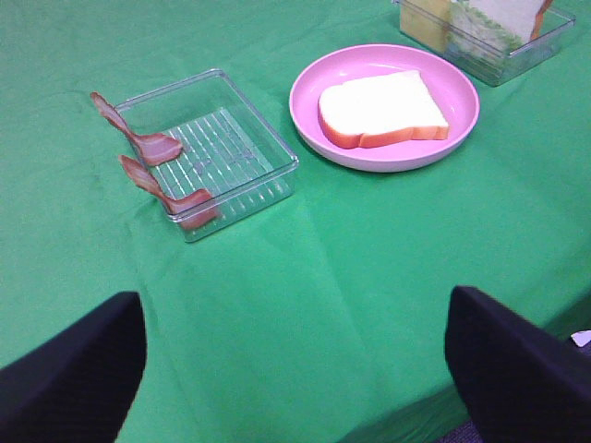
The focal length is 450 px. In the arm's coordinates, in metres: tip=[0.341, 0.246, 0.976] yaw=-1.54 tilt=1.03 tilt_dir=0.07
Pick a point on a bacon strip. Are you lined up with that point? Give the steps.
Bacon strip: at (159, 148)
Where the gripper would land if it went straight down: below the picture
Error right in the picture ≈ -0.163 m
Error up in the picture ≈ 0.318 m
Picture right, in the arm's axes = (cos(yaw), sin(yaw)) = (cos(-1.54), sin(-1.54)) = (0.031, -1.000)
Picture up, in the arm's axes = (-sin(yaw), cos(yaw)) = (1.000, 0.031)
Move = error right * picture right + error up * picture up = -0.163 * (0.031, -1.000) + 0.318 * (1.000, 0.031) = (0.313, 0.173) m
New position = tip + move = (0.341, 0.246) + (0.313, 0.173) = (0.654, 0.419) m
Distance to move = sqrt(0.313^2 + 0.173^2) = 0.358 m
Lined up (within 0.02 m)? 0.358 >= 0.02, so no
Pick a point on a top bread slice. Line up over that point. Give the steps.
Top bread slice: at (376, 111)
Where the gripper would land if it went straight down: below the picture
Error right in the picture ≈ 0.082 m
Error up in the picture ≈ 0.341 m
Picture right, in the arm's axes = (cos(yaw), sin(yaw)) = (cos(-1.54), sin(-1.54)) = (0.031, -1.000)
Picture up, in the arm's axes = (-sin(yaw), cos(yaw)) = (1.000, 0.031)
Move = error right * picture right + error up * picture up = 0.082 * (0.031, -1.000) + 0.341 * (1.000, 0.031) = (0.344, -0.071) m
New position = tip + move = (0.341, 0.246) + (0.344, -0.071) = (0.685, 0.175) m
Distance to move = sqrt(0.344^2 + (-0.071)^2) = 0.351 m
Already lined up (within 0.02 m)? 0.351 >= 0.02, so no
